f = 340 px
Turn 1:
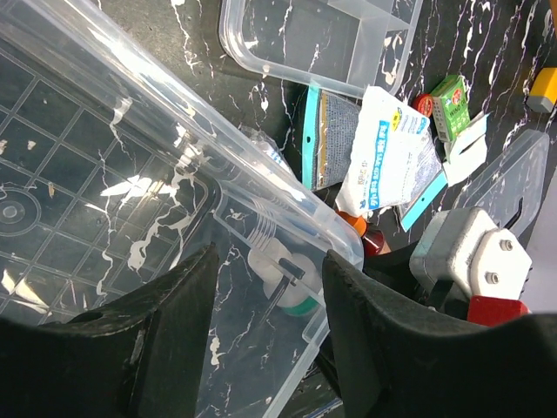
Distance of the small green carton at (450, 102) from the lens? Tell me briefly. Around 32.8 cm.
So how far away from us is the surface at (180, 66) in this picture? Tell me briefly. 19.5 cm or so.
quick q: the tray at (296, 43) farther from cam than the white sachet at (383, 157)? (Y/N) N.
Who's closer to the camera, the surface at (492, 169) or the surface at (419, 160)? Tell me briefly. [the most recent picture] The surface at (419, 160).
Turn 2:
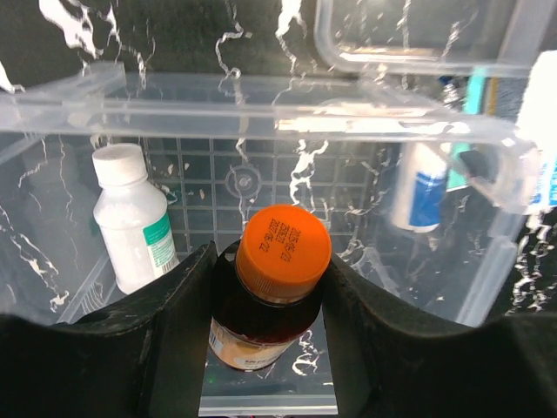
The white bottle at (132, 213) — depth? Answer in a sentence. I'd say 21.6 cm.
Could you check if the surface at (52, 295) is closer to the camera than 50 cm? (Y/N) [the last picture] Y.
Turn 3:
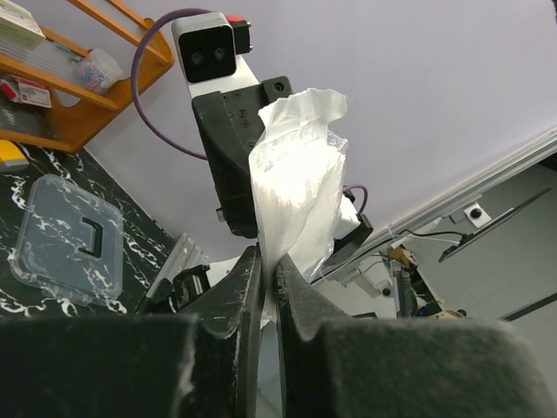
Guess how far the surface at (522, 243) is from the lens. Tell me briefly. Close to 297.2 cm.
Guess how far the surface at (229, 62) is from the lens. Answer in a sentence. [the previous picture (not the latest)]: The depth is 20.6 cm.
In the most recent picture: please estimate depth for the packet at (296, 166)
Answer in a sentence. The depth is 14.0 cm.
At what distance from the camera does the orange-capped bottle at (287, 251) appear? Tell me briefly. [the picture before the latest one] Estimated at 10.5 cm.
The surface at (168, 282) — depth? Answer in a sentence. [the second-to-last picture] I'd say 10.0 cm.
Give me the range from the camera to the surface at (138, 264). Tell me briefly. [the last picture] Approximately 69.3 cm.
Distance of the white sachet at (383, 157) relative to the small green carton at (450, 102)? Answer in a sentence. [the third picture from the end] It's about 12.0 cm.
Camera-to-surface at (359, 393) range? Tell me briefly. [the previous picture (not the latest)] Roughly 7.9 cm.
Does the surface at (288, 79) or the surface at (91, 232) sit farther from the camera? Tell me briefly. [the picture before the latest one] The surface at (91, 232).
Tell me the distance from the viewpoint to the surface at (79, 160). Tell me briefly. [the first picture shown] 18.1 cm or so.
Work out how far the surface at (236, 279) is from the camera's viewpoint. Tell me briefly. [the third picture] Maybe 10.3 cm.
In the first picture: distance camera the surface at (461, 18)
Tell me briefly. 32.7 cm.
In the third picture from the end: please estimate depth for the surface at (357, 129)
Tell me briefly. 23.9 cm from the camera.
